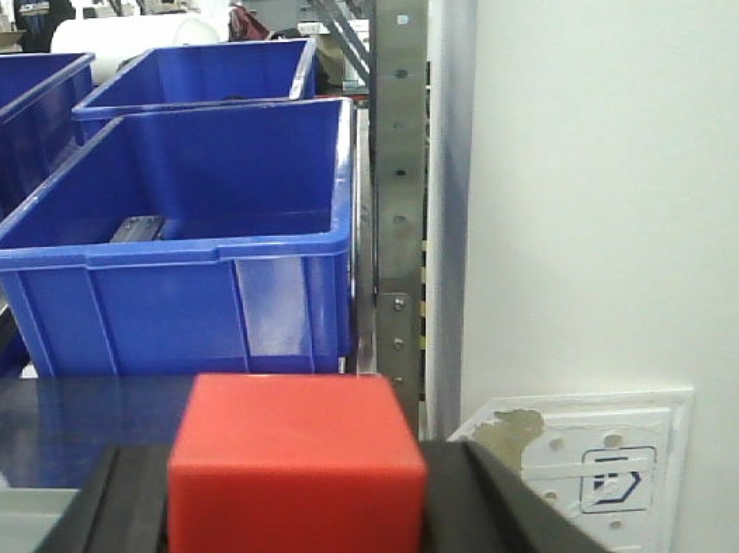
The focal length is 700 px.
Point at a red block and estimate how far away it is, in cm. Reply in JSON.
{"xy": [299, 473], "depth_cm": 8.3}
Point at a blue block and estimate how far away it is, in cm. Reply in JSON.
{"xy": [240, 291], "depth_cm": 62.9}
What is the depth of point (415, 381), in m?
0.741
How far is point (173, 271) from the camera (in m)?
0.623
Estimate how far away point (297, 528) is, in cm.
8.6
